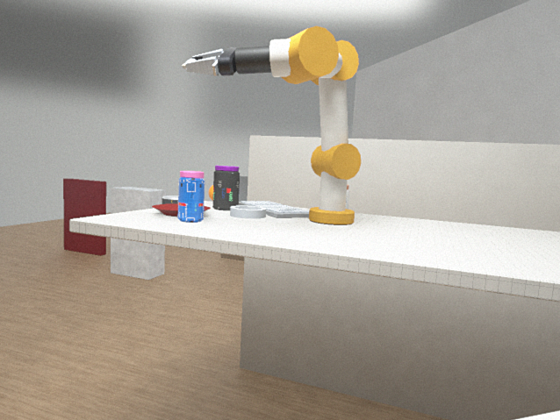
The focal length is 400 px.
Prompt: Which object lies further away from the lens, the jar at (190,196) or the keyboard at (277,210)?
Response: the keyboard

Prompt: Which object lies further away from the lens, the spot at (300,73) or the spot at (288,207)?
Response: the spot at (288,207)

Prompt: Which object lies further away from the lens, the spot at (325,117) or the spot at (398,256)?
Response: the spot at (325,117)

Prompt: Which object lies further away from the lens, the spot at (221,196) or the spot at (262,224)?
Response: the spot at (221,196)

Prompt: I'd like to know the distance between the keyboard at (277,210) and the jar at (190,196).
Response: approx. 0.307 m

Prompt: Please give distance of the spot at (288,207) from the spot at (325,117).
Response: approx. 0.330 m

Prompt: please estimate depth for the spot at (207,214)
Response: approx. 1.114 m

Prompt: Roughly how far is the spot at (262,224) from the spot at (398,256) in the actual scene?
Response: approx. 0.388 m

